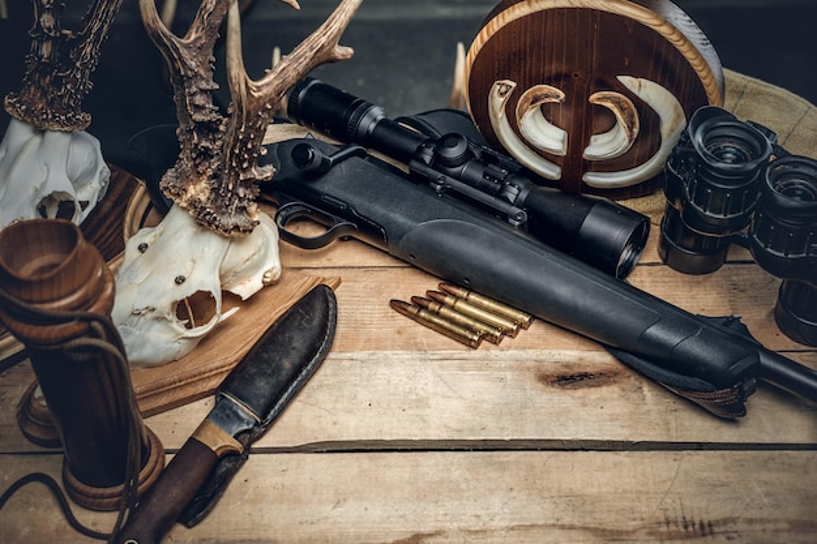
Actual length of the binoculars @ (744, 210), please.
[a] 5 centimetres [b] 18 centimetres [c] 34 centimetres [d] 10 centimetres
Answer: b
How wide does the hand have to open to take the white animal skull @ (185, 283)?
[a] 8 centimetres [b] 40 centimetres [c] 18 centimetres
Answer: a
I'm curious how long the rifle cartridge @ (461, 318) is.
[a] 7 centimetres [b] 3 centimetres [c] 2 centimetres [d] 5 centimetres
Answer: a
